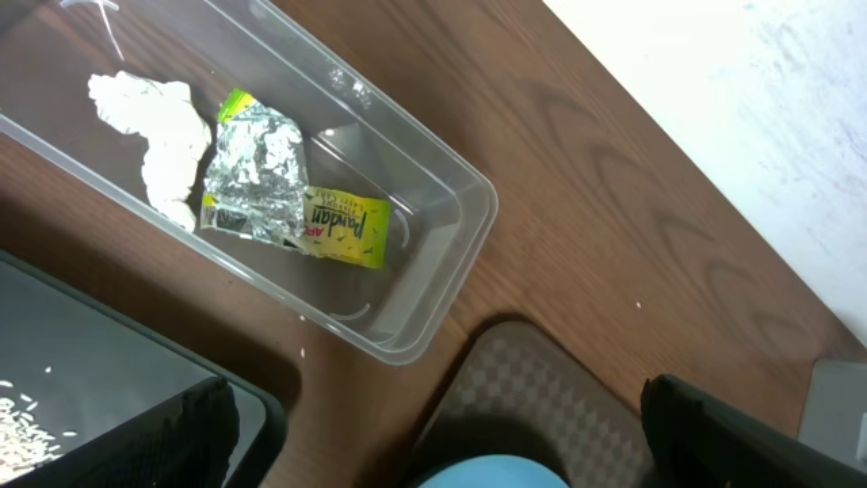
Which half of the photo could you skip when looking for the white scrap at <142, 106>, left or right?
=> Right.
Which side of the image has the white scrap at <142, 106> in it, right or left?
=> Left.
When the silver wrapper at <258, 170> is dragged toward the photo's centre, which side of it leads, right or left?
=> Right.
